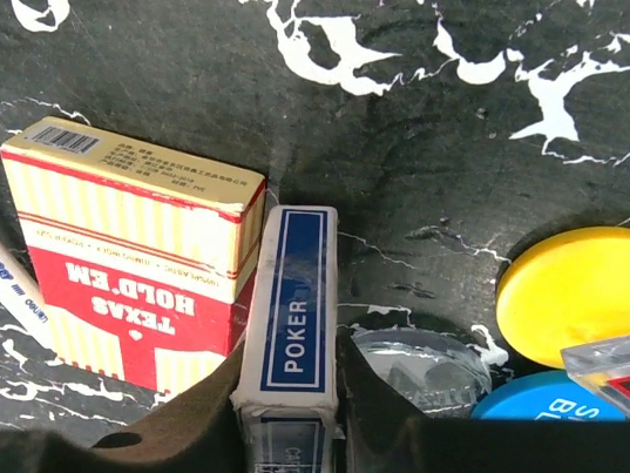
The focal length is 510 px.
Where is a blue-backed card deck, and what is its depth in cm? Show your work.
Location: (285, 399)
Edges: (238, 384), (334, 384)
Apparent size = 334 − 238 = 96 px
Physical size ≈ 1.8 cm
Depth = focal length × physical size / apparent size = 510 × 1.8 / 96 = 9.6 cm
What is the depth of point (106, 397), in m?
0.240
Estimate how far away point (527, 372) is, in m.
0.168
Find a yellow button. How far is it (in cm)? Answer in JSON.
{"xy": [600, 284], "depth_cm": 13.3}
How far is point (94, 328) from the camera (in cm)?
16.9
